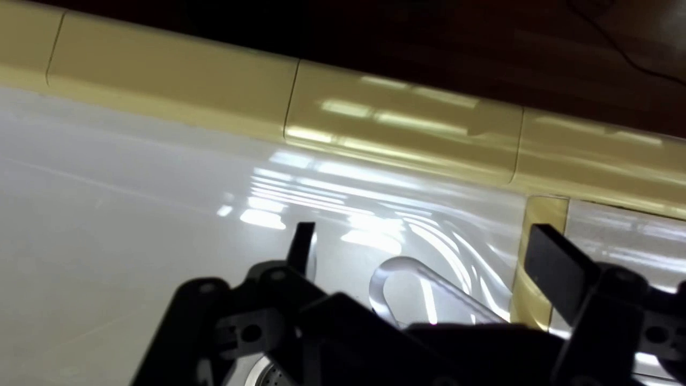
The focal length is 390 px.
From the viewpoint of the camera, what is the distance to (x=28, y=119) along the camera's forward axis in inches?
11.47

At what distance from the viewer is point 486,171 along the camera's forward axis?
26.2 centimetres

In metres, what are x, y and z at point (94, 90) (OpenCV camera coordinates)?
(-0.164, -0.068, 0.257)

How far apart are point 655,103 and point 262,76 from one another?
1.355 m

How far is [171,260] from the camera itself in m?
0.424

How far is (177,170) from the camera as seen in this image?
42.0cm

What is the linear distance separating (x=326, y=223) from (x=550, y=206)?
0.227m

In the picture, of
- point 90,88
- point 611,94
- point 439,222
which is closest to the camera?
point 90,88

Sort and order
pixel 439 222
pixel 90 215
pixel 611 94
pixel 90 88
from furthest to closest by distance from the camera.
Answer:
pixel 611 94, pixel 90 215, pixel 439 222, pixel 90 88

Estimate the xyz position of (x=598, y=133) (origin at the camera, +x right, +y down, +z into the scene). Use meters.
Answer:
(0.170, -0.041, 0.264)

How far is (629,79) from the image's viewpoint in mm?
1179

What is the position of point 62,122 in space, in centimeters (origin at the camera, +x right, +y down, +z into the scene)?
(-20.8, -5.3, 29.0)

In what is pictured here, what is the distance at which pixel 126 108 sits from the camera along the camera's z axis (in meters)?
0.266

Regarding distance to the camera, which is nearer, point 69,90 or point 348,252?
point 69,90

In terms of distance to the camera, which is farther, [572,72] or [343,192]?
[572,72]

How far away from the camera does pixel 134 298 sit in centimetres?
42.1

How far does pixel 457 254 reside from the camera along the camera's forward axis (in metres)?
0.327

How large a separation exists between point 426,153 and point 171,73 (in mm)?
176

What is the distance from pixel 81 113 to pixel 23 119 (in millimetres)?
49

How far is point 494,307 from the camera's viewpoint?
0.290 metres

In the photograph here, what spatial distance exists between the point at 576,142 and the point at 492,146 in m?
0.057

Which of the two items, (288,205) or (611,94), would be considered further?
(611,94)

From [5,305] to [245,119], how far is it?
368 mm
